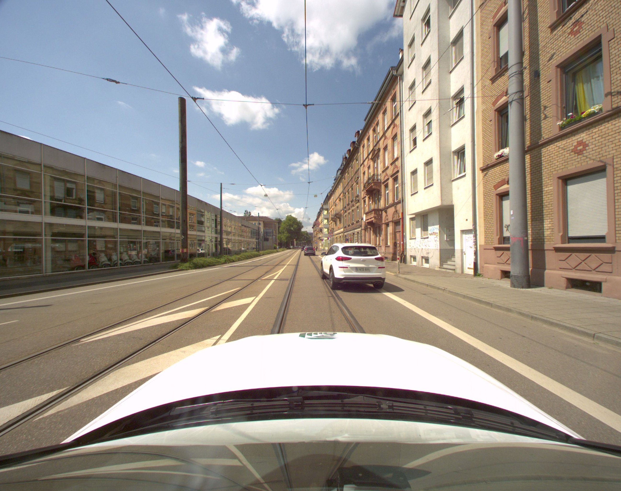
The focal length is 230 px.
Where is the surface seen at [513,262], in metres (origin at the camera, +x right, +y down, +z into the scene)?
(6.31, 0.58, 7.37)

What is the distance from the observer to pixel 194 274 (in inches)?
512

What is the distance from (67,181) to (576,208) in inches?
1039

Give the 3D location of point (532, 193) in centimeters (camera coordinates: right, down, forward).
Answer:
(726, -167, 773)

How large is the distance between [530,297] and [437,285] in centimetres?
258

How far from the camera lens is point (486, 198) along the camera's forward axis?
966 centimetres

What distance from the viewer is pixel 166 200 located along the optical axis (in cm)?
2301

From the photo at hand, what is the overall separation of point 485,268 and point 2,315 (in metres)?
15.2

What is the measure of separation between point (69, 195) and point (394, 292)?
89.1 ft

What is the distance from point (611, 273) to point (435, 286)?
406cm

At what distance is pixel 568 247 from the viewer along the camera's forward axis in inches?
261

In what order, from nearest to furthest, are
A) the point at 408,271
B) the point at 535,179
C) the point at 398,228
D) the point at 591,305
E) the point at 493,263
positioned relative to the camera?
the point at 591,305 → the point at 535,179 → the point at 493,263 → the point at 408,271 → the point at 398,228

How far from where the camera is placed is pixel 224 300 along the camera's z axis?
6515 millimetres

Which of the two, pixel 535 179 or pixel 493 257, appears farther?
pixel 493 257

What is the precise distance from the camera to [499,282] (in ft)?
27.5

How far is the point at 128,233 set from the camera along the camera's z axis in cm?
1870

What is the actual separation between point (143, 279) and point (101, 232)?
8.58 metres

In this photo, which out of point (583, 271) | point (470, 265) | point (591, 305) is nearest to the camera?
point (591, 305)

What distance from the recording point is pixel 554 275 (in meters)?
7.05

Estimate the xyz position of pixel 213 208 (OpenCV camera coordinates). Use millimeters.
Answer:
(-13895, -4801, 31975)

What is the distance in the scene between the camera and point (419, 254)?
15.3 metres

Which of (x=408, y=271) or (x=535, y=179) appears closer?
(x=535, y=179)
